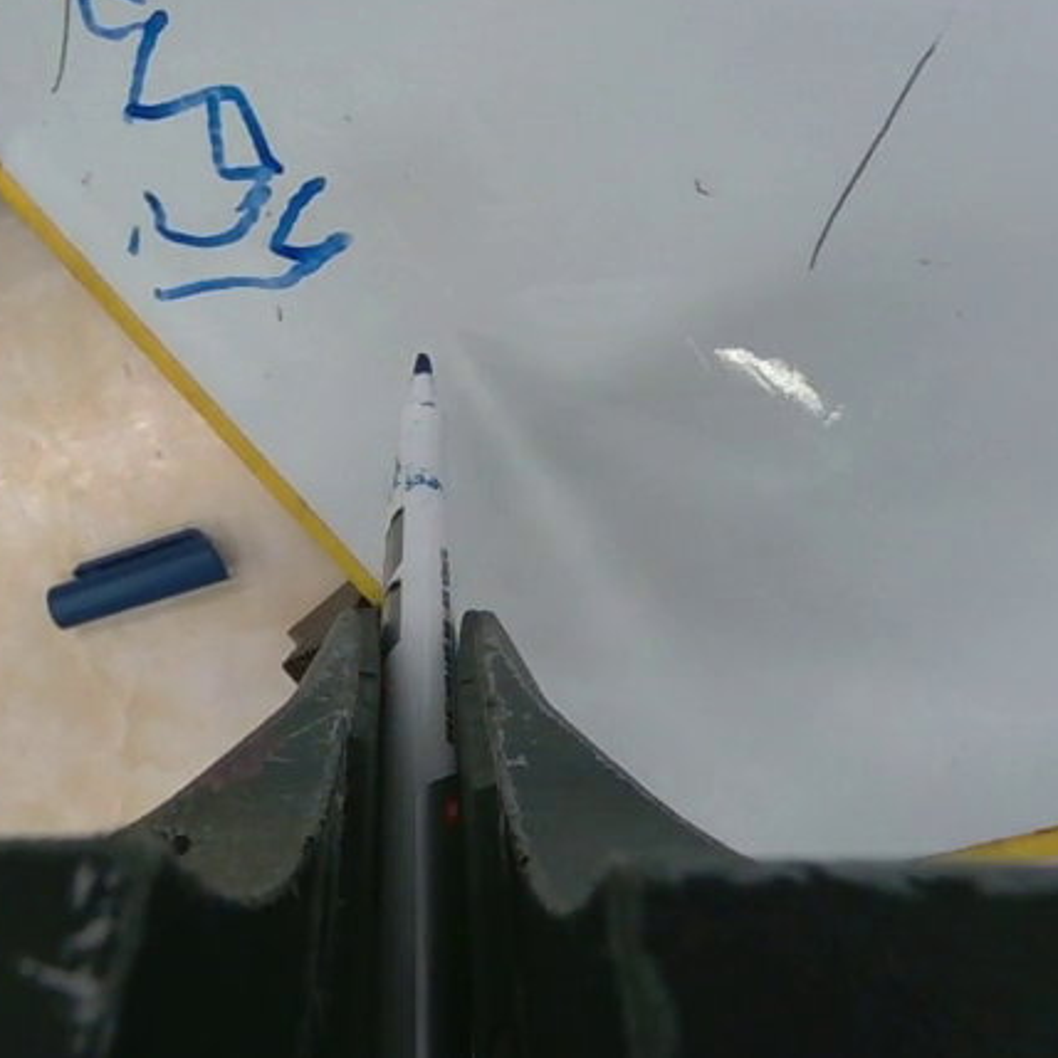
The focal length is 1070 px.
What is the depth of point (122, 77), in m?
0.198
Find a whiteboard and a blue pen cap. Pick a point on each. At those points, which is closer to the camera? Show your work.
Whiteboard: at (977, 527), depth ~ 16.3 cm
Blue pen cap: at (161, 567), depth ~ 25.3 cm
Depths: 16.3 < 25.3
Closer: whiteboard
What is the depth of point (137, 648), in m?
0.262
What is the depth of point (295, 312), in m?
0.208
